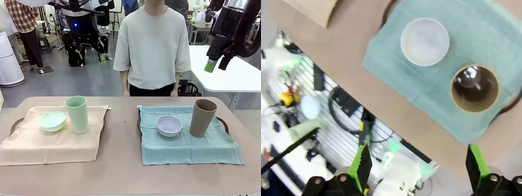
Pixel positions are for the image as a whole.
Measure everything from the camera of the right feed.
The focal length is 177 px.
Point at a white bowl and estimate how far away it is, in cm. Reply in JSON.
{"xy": [424, 42], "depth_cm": 42.8}
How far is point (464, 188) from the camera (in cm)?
152.5
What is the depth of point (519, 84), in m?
0.402
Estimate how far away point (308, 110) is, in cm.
72.2
